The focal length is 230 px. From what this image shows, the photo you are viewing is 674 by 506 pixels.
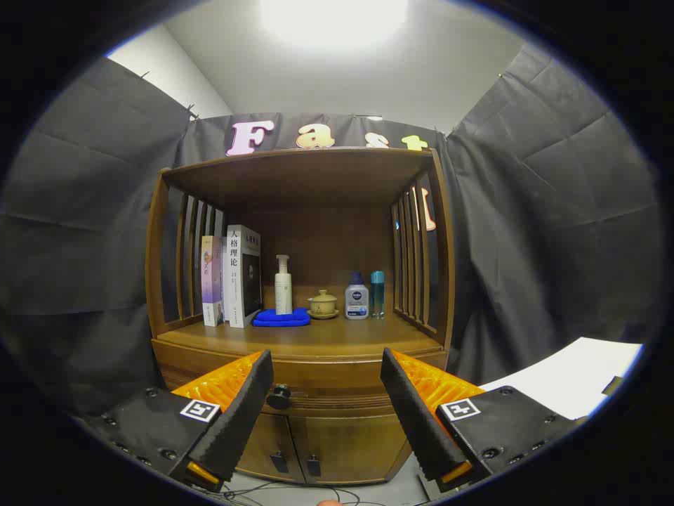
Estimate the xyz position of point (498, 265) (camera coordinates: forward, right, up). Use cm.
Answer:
(89.4, 76.6, -5.7)

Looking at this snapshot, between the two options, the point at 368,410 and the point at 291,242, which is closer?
the point at 368,410

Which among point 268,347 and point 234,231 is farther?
point 234,231

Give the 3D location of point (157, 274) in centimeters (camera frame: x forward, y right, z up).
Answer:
(34.5, -34.6, -4.3)

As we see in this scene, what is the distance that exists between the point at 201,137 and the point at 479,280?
1918 mm

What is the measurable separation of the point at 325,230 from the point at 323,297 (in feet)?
0.79

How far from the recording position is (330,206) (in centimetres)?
70.0

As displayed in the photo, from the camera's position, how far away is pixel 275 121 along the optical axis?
1.37 m

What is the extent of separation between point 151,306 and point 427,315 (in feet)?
1.80

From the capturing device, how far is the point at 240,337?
0.40 m

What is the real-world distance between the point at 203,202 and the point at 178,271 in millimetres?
245

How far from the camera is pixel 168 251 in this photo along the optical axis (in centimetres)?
88.4

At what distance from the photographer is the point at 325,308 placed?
22.91 inches

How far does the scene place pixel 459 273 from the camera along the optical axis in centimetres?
112.4

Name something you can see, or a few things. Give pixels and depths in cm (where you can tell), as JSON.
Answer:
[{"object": "white sheet", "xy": [571, 375]}, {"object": "wooden cabinet", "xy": [298, 393], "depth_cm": 30.9}, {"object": "saucer", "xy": [324, 316], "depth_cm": 57.9}, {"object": "white pump bottle", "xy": [283, 284], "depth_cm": 57.6}, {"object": "slim teal bottle", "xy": [376, 294], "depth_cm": 59.3}, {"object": "drawer", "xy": [326, 395], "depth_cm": 30.9}]

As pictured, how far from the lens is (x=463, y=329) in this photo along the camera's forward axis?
1.05 metres

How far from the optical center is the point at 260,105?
7.406 feet

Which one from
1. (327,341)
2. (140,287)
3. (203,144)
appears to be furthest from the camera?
(203,144)
